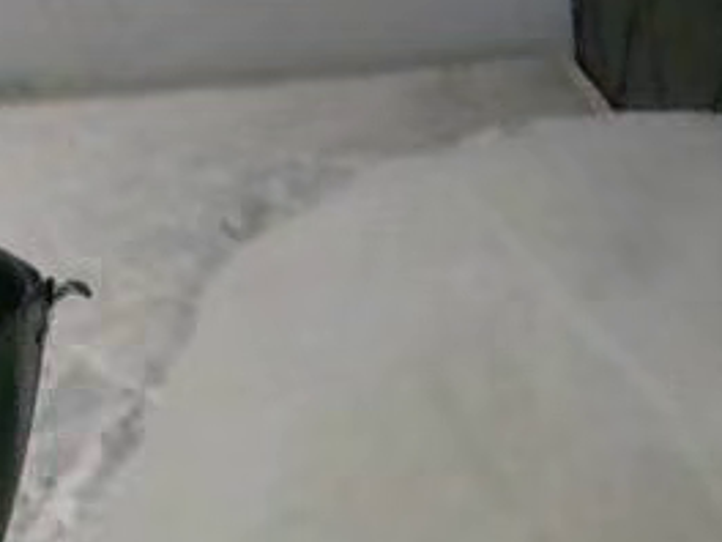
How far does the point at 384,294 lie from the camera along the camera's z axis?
30.2cm

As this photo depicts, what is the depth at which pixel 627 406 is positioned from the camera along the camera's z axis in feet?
0.864

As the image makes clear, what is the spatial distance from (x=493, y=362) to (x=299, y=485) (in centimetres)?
6.3

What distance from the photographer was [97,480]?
548mm

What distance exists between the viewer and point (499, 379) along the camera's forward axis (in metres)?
0.268

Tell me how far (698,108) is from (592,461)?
56.9 cm

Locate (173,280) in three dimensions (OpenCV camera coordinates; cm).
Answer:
(-13.1, 0.7, 77.9)

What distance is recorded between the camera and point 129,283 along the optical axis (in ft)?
2.562

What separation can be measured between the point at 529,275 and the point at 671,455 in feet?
0.251

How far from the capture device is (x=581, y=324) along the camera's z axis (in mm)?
290

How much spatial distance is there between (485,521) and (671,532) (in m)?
0.038

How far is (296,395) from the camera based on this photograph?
0.260 meters

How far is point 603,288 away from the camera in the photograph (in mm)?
308

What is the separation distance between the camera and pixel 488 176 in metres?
0.402

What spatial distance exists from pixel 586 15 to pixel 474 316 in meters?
0.953

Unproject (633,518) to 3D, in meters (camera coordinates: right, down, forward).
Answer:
(0.056, 0.051, 0.234)

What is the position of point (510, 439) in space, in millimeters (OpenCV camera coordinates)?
(33, 37, 250)
